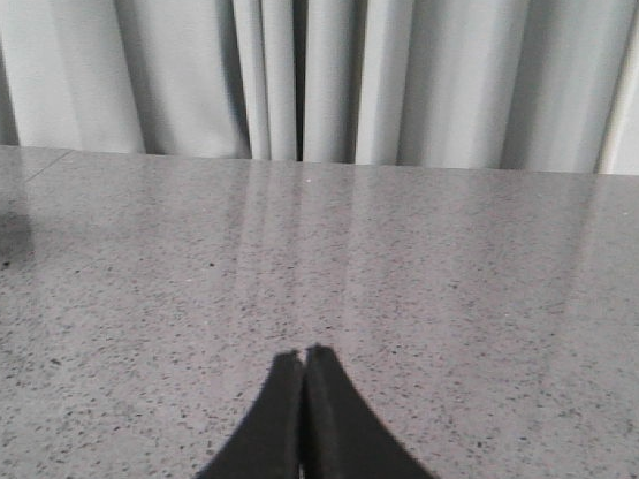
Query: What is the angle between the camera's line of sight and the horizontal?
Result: 23°
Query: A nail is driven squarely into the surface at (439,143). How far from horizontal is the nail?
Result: 2°
